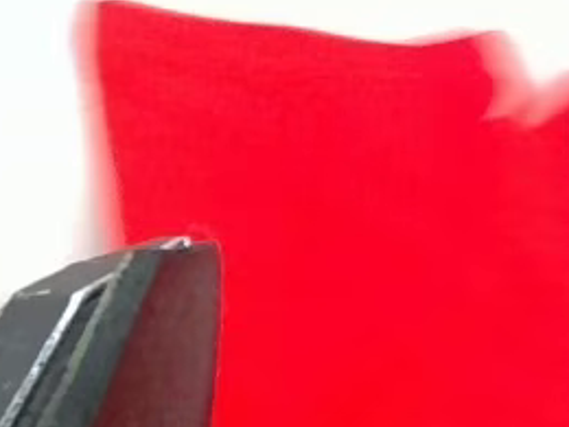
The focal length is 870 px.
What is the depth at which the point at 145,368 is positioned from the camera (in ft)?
0.248

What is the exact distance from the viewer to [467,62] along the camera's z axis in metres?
0.258

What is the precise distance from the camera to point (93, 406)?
2.62 inches

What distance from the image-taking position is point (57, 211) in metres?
0.196

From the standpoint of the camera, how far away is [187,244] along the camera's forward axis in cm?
9.2

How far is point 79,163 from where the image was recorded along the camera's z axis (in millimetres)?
205

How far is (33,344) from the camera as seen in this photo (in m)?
0.071

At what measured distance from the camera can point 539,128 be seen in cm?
24.4
